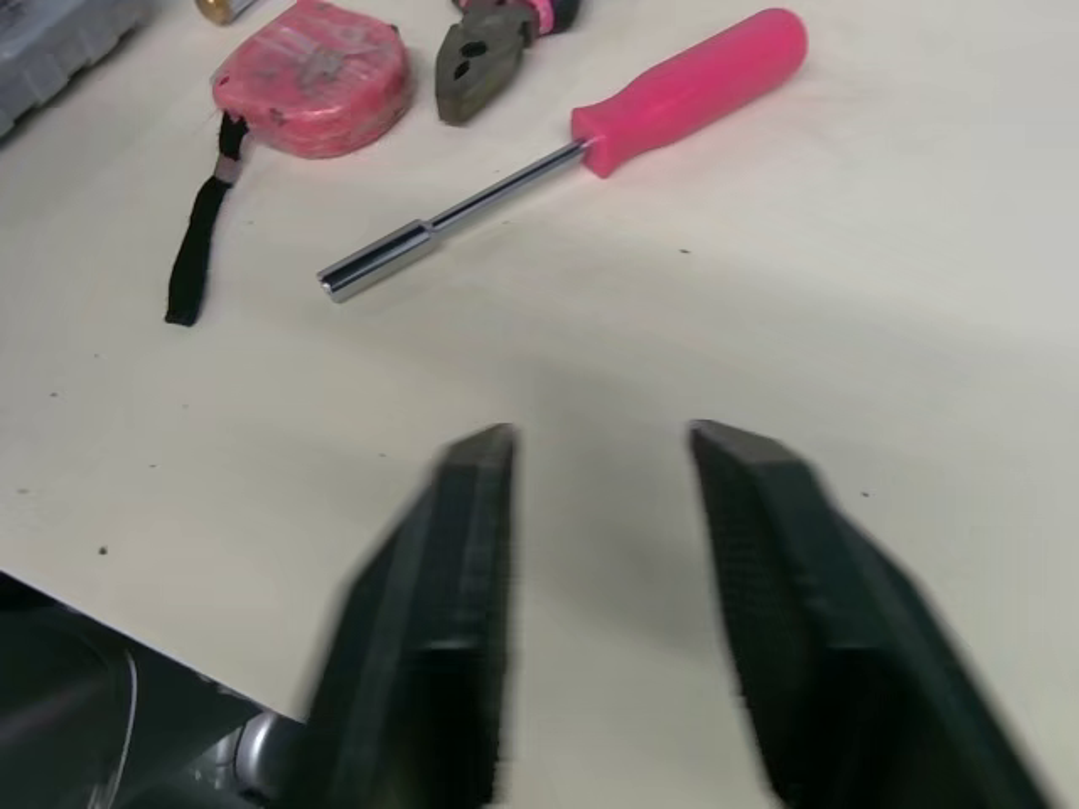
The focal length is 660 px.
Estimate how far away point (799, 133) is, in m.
0.217
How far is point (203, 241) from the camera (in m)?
0.205
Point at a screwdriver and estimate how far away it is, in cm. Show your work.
Position in the image: (751, 58)
Edges: (324, 289), (804, 28)
Apparent span = √((804 - 324)² + (289 - 28)²) = 546 px
True span ≈ 17.1 cm
Depth = focal length × true span / apparent span = 660 × 17.1 / 546 = 20.7 cm
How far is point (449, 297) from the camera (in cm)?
19.3
